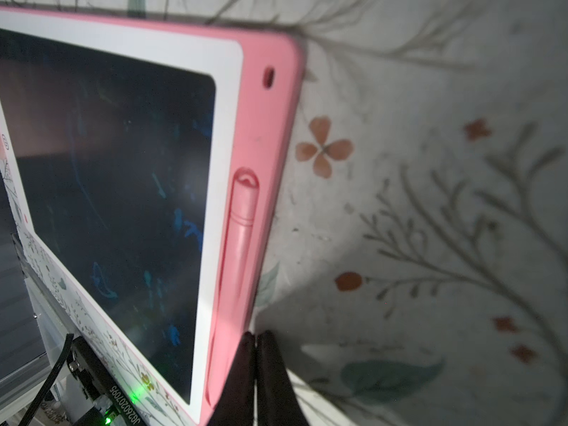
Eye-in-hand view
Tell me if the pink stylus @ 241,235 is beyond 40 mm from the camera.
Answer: Yes.
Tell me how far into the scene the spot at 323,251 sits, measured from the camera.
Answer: 6.9 cm or so.
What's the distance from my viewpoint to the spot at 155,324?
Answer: It's about 12.9 cm away.
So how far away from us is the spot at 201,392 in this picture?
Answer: The spot at 201,392 sits about 12.4 cm away.
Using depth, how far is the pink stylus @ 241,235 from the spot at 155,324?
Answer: approx 9.4 cm
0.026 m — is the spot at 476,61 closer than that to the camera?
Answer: No.
